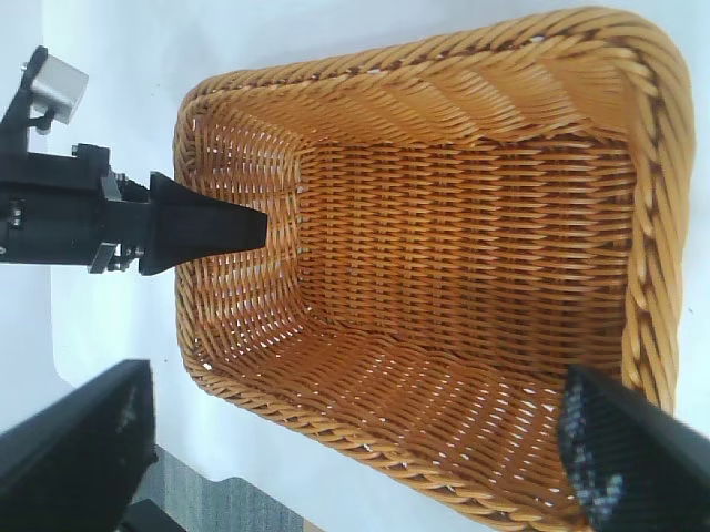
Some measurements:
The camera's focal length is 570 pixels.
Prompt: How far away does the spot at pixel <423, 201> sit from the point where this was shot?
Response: around 12.6 in

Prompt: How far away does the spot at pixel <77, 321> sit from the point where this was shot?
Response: around 24.3 in

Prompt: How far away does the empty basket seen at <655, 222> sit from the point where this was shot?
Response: around 6.9 in

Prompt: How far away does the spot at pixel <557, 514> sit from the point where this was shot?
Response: around 8.3 in

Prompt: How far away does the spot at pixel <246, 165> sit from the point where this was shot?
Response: around 14.1 in

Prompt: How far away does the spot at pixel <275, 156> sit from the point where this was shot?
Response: around 14.5 in

